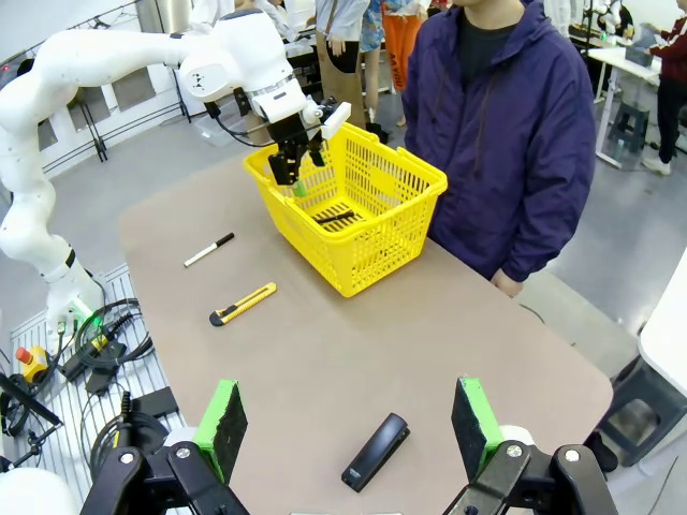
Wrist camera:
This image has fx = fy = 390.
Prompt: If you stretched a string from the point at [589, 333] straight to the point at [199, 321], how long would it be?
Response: ~175.8 centimeters

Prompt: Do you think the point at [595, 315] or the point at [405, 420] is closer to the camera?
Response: the point at [405, 420]

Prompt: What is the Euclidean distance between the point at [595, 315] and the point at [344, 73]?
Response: ~189.7 centimeters

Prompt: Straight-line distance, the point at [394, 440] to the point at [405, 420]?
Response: ~7.0 centimeters

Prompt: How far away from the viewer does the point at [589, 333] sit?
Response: ~162.9 centimeters

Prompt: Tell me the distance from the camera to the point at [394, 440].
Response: ~48.2 centimeters

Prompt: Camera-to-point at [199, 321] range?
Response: ~71.8 centimeters

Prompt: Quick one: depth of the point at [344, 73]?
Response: ~203.9 centimeters

